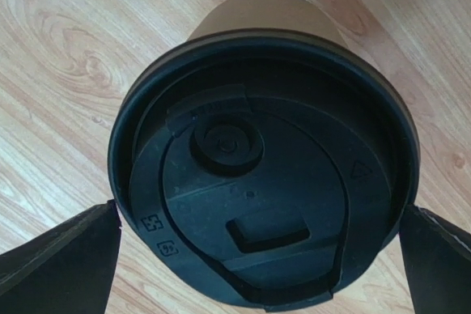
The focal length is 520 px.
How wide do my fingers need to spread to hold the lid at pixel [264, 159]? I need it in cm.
Around 8.0 cm
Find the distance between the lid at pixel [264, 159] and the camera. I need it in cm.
Around 13.0 cm
